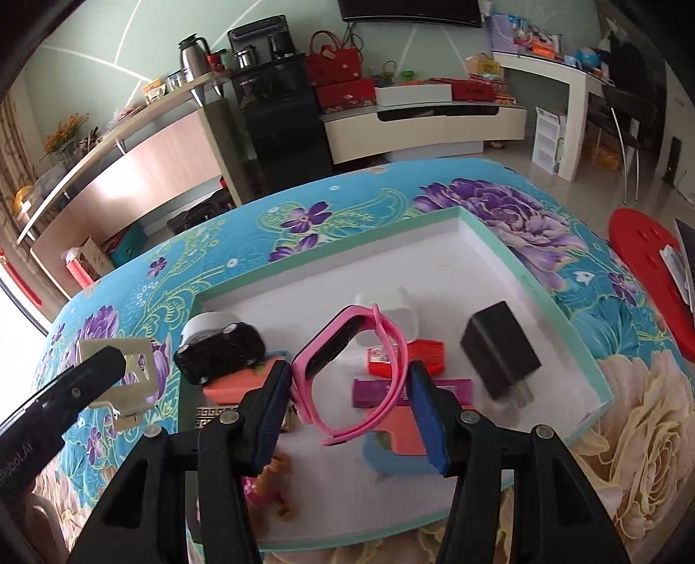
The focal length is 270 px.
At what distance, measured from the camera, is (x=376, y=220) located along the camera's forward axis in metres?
0.293

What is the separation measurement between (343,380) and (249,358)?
0.223 feet

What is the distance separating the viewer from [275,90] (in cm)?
81.8

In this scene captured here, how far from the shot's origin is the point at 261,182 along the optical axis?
1.286 meters

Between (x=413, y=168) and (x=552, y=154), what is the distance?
4.672 feet

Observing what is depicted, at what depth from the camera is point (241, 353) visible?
17.2cm

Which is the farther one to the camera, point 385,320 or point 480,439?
point 385,320

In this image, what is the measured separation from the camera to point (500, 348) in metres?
0.134

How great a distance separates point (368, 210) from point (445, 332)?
0.597ft

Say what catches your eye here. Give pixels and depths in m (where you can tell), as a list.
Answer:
- red stool (643, 260)
- black charger (500, 352): 0.133 m
- pink watch (339, 343): 0.121 m
- black toy car (220, 352): 0.168 m
- box (543, 295): 0.161 m

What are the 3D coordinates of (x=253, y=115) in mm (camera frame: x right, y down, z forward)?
(-394, -774, 878)

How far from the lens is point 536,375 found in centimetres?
14.9

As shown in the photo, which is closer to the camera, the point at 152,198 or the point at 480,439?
the point at 480,439

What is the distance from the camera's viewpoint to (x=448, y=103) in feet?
3.426

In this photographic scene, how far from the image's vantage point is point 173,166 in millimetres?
1043

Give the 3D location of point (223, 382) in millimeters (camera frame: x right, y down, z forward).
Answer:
(-90, 62, 174)

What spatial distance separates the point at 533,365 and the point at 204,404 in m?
0.239

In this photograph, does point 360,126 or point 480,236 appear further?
point 360,126
